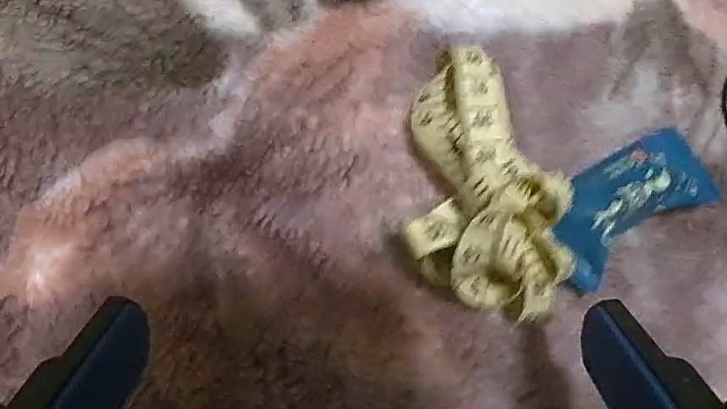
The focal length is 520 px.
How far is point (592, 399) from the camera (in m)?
0.128
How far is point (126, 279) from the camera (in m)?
0.122
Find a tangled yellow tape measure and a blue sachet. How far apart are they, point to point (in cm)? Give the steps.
Tangled yellow tape measure: pixel (487, 242), depth ≈ 13.0 cm
Blue sachet: pixel (657, 174), depth ≈ 15.5 cm
Offset in the image plane ≈ 6.7 cm
Depth offset = 15.5 − 13.0 = 2.5 cm
Distance = √(offset in the image plane² + depth offset²) = √(6.7² + 2.5²) = 7.2 cm
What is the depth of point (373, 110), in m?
0.152
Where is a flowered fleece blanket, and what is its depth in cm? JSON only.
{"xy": [26, 55], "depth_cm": 12.5}
